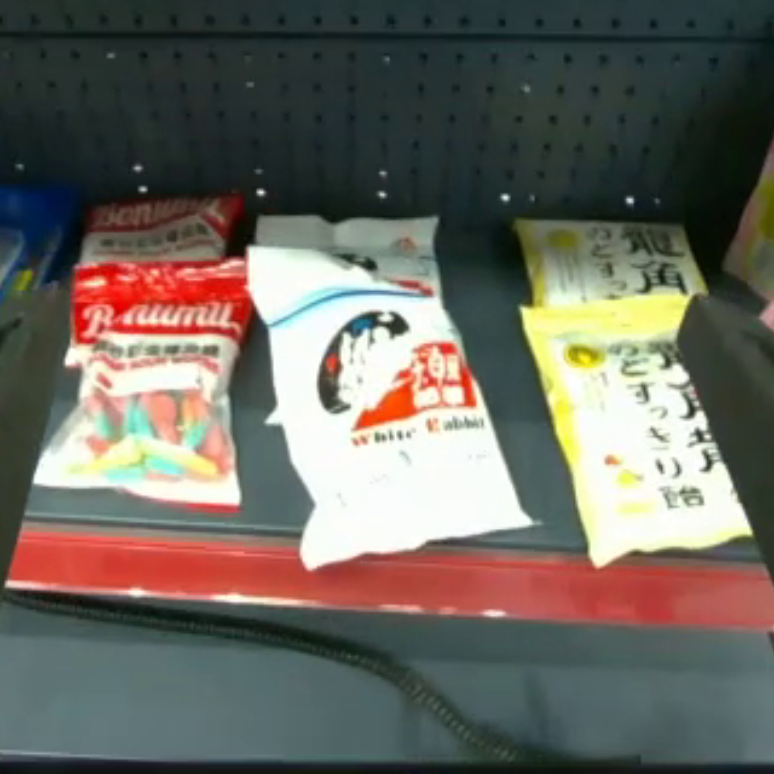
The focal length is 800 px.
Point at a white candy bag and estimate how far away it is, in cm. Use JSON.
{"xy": [383, 412], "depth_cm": 39.9}
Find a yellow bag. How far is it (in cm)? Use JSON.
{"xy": [656, 499], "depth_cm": 38.6}
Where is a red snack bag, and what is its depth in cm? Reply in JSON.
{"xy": [141, 443], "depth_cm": 40.9}
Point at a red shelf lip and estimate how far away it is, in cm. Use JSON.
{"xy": [518, 584], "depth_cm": 38.3}
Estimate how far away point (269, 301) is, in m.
0.42
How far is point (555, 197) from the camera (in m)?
0.52
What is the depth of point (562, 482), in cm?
41.0
